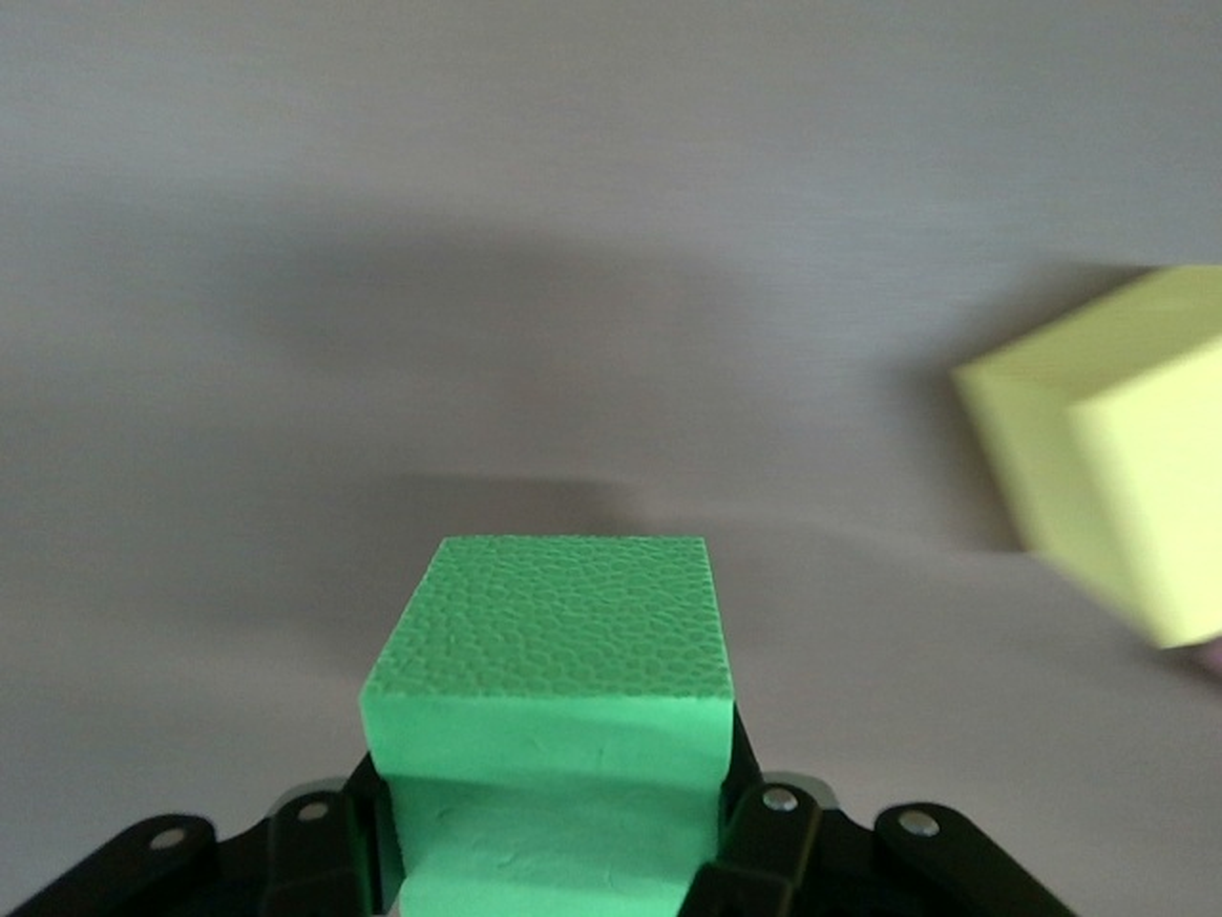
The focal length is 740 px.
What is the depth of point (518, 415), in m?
0.22
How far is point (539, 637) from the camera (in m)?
0.13
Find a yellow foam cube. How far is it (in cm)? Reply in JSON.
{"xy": [1096, 411], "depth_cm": 14.8}
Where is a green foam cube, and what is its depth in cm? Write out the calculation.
Location: (548, 692)
Edges: (365, 726), (732, 726)
Size in the image = 732 - 365 = 367 px
True size: about 5.8 cm
Distance from the camera = focal length * true size / size in the image = 740 * 5.8 / 367 = 11.7 cm
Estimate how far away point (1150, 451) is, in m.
0.15
